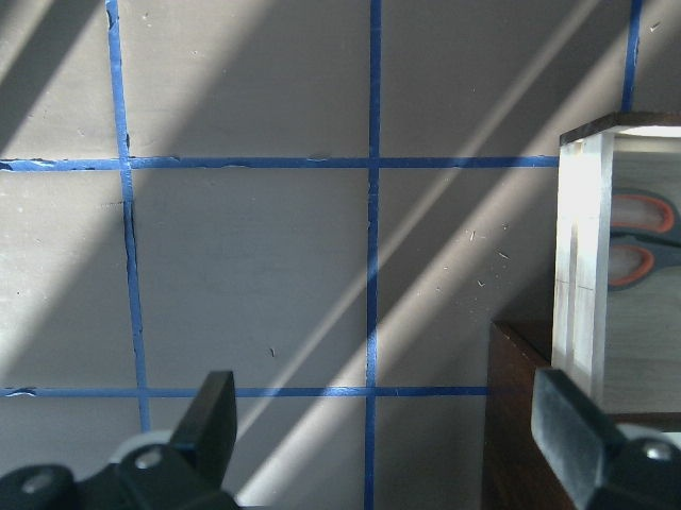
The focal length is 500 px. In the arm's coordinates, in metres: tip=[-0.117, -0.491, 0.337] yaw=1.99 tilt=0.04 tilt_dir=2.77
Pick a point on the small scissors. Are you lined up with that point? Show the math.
Small scissors: pixel (644, 218)
Spot straight below the gripper: (358, 233)
Error right in the image ~ 0.210 m
Error up in the image ~ 0.025 m
Image right, in the arm's axes = (cos(yaw), sin(yaw)) = (cos(1.99), sin(1.99)) = (-0.407, 0.913)
Image up, in the arm's axes = (-sin(yaw), cos(yaw)) = (-0.913, -0.407)
Move = error right * image right + error up * image up = 0.210 * (-0.407, 0.913) + 0.025 * (-0.913, -0.407) = (-0.108, 0.182) m
Goal = tip + move = (-0.117, -0.491) + (-0.108, 0.182) = (-0.225, -0.309) m
Distance to move = sqrt((-0.108)**2 + 0.182**2) = 0.212 m
Lined up (within 0.02 m)? 0.212 >= 0.02, so no
